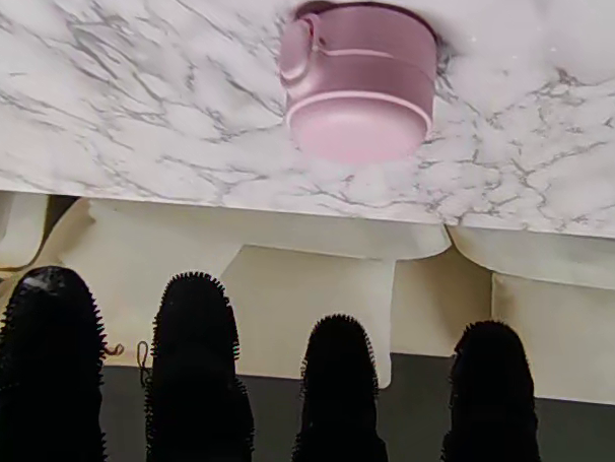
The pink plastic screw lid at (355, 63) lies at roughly 21.3 centimeters from the camera.
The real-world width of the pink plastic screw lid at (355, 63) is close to 6.0 centimeters.
